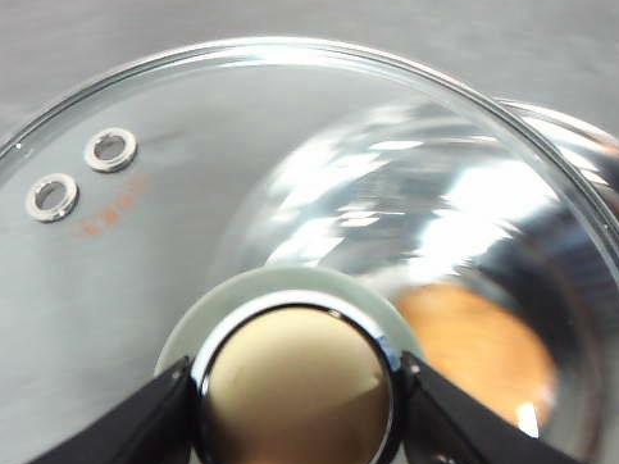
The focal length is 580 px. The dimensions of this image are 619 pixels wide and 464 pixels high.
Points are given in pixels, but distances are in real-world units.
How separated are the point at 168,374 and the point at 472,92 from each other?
155 millimetres

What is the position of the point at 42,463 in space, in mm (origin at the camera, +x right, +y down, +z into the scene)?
(-38, 33, 82)

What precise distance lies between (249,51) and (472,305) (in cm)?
13.7

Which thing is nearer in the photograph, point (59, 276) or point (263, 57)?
point (263, 57)

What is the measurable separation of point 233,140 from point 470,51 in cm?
21.7

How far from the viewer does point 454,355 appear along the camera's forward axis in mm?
242

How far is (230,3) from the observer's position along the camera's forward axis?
0.488 metres

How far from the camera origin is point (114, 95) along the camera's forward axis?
21.0 centimetres

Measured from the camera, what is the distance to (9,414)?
1.187 ft

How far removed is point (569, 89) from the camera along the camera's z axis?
475 mm

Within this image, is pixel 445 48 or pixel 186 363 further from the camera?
pixel 445 48

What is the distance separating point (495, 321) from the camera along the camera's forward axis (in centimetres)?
24.5

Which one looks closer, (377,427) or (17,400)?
(377,427)

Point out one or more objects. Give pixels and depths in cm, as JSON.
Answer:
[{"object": "orange-brown potato", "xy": [479, 349], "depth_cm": 24.4}]

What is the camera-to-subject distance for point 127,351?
0.379 metres

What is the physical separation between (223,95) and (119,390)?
0.207 meters

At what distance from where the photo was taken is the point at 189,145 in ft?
1.308

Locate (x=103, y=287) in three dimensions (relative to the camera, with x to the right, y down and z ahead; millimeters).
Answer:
(-141, 38, 395)
